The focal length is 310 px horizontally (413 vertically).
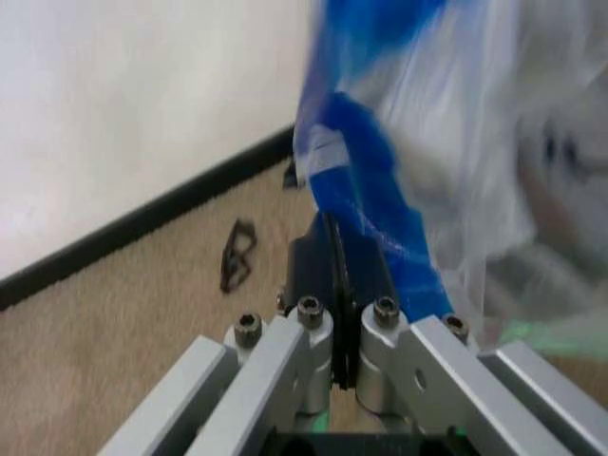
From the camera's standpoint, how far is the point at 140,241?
0.593 meters

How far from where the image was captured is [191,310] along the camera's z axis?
0.504 metres

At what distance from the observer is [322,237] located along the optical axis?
128mm

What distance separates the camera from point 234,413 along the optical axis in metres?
0.061

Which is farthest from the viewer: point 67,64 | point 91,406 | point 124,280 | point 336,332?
point 124,280

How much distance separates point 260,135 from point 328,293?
0.484 metres

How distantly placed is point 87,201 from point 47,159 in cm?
8.0

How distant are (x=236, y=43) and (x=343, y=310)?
43.2 cm

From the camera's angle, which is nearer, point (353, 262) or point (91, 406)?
point (353, 262)

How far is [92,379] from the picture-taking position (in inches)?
19.18

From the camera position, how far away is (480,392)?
2.45 inches

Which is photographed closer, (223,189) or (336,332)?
(336,332)

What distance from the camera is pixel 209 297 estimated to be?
19.98 inches

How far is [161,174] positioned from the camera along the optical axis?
538mm

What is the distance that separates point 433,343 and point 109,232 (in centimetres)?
63.2

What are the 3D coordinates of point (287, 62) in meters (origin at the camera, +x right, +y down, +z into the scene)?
(-0.026, -0.201, 0.493)

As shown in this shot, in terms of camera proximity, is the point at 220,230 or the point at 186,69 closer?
the point at 186,69

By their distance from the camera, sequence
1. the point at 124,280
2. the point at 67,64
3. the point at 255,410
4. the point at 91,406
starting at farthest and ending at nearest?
the point at 124,280, the point at 91,406, the point at 67,64, the point at 255,410

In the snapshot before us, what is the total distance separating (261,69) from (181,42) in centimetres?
12.0

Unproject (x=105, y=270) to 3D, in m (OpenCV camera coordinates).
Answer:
(-0.376, 0.058, 0.581)

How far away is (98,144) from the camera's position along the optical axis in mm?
472

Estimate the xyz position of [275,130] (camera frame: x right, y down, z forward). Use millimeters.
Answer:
(-50, -134, 559)

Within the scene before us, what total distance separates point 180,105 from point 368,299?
46.3 cm
